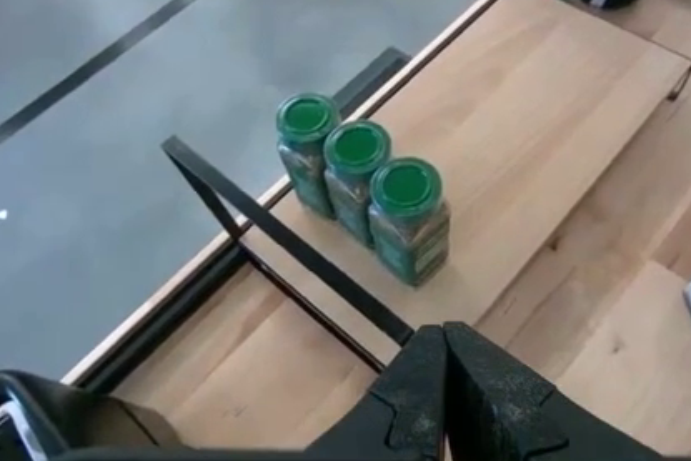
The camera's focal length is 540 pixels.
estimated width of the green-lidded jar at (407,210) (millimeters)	52
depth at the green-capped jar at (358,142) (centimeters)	35.1
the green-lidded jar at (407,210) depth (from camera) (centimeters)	32.5
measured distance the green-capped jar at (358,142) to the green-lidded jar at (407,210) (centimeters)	6.1
